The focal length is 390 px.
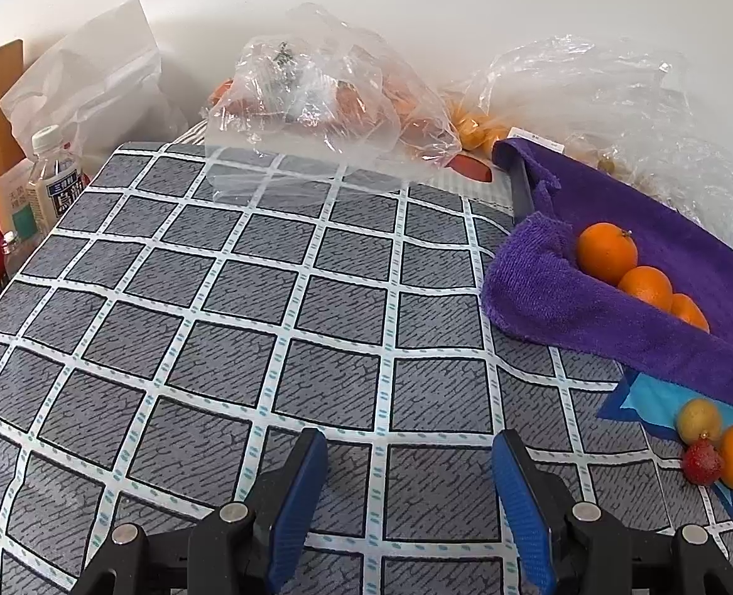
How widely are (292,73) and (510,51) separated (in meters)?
0.230

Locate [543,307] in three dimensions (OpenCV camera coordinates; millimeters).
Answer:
(80, 4, 163)

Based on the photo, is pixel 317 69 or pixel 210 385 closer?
pixel 210 385

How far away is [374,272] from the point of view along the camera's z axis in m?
0.188

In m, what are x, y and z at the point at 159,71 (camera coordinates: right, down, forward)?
(-0.245, -0.266, 0.345)

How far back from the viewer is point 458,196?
25.3 cm

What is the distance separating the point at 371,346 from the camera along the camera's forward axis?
6.09 inches

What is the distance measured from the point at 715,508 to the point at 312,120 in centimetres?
34.3

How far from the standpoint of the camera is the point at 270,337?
0.149 metres

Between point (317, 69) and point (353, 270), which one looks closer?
point (353, 270)

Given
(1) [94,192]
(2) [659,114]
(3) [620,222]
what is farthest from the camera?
(2) [659,114]

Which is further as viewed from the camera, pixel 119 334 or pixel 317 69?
pixel 317 69

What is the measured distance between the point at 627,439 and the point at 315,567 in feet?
0.458

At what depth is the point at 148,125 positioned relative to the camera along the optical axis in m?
0.361

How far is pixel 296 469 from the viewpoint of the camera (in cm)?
9.0

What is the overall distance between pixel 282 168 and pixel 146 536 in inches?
8.53

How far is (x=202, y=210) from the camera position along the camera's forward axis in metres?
0.202

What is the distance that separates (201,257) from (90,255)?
67 mm

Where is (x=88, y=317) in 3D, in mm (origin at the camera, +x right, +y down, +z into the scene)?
(-123, 5, 138)

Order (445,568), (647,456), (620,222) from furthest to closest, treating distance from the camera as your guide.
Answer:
(620,222), (647,456), (445,568)

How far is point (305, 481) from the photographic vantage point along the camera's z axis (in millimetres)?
89

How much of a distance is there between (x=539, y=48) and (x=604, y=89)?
0.091 m

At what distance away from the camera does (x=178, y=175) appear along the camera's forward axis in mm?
216
